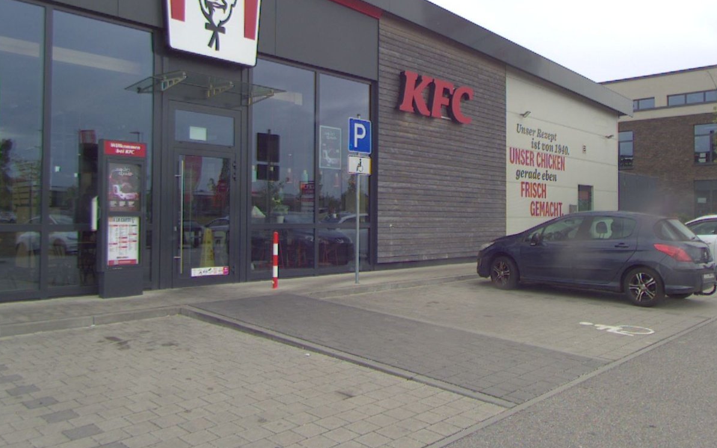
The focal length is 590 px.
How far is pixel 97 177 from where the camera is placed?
872cm

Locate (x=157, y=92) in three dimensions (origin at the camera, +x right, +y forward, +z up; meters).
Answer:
(-3.26, 9.66, 2.06)

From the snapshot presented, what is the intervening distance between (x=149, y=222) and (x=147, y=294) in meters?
1.68

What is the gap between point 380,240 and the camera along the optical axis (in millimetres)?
13363

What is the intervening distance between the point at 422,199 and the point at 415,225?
0.69 meters

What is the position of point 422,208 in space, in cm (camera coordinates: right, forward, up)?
(158, 1445, 37)

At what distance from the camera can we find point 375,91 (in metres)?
13.2

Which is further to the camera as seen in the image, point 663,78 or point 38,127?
point 663,78

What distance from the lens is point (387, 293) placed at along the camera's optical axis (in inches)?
377

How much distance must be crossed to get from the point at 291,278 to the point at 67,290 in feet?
11.4

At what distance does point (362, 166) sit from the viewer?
1118 cm

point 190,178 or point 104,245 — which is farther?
point 190,178

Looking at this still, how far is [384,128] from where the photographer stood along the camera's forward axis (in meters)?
13.4

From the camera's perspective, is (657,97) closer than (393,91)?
No

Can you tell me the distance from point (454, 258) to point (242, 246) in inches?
243

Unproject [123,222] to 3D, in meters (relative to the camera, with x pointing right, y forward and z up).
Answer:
(-3.52, 9.01, 0.03)

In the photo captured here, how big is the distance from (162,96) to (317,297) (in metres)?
4.15

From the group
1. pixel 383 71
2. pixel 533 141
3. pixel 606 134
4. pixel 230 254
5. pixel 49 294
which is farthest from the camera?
pixel 606 134

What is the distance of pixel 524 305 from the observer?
874cm

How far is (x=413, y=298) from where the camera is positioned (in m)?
9.13

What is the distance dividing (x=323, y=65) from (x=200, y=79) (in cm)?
293

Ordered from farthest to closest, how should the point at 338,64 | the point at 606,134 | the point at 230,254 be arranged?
the point at 606,134 > the point at 338,64 > the point at 230,254

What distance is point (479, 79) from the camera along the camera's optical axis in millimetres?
16288
